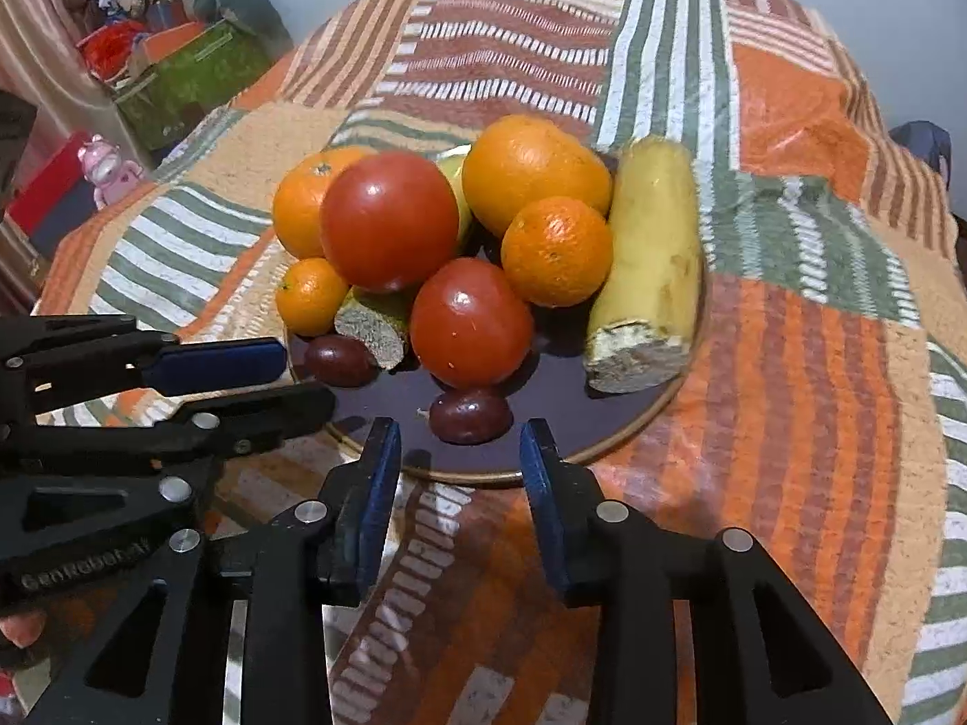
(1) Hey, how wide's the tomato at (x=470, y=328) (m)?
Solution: It measures about 0.040 meters.
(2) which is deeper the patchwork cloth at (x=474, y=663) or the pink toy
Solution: Farther: the pink toy
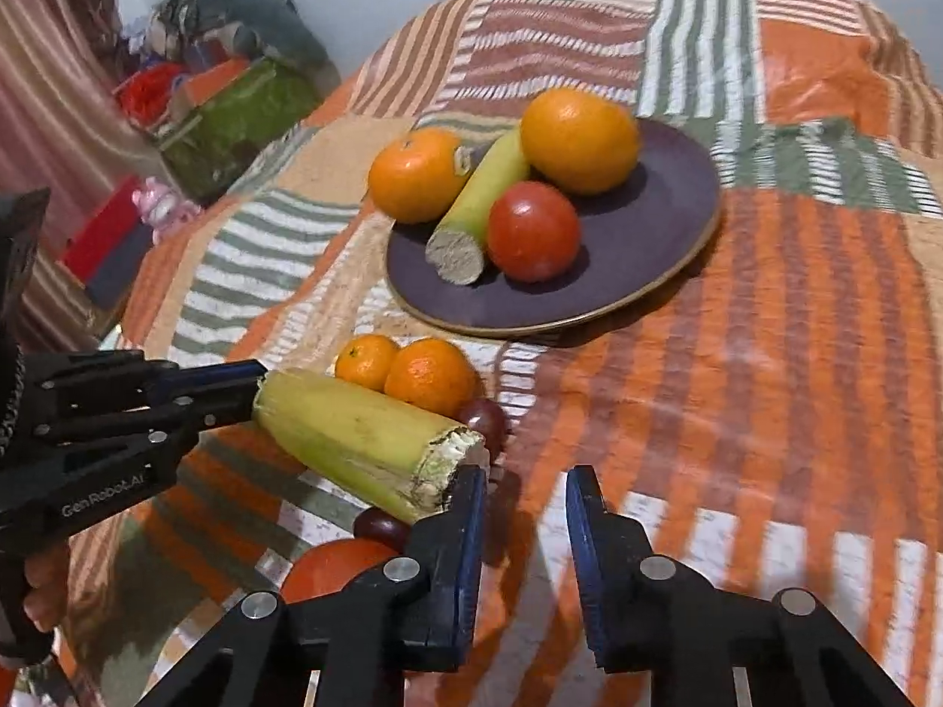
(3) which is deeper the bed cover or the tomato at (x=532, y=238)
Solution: Farther: the tomato
